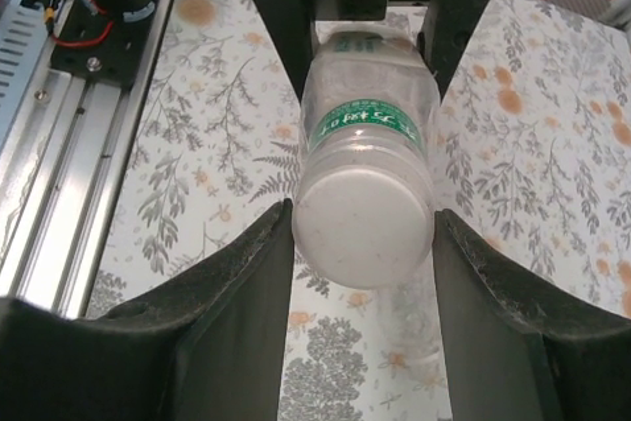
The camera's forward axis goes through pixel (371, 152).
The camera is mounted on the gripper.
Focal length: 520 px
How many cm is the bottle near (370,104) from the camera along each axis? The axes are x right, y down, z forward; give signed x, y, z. [0.0, -1.6, 17.6]
